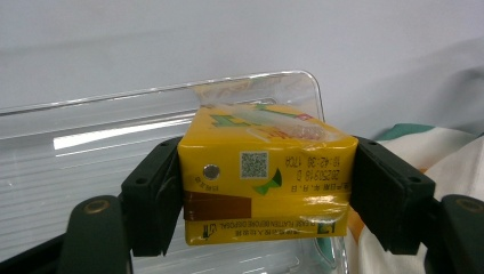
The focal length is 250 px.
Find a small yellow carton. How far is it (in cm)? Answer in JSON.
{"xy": [266, 159], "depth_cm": 8.1}
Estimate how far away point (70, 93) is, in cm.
18.8
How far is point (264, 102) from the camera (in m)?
0.210
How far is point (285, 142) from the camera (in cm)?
8.2
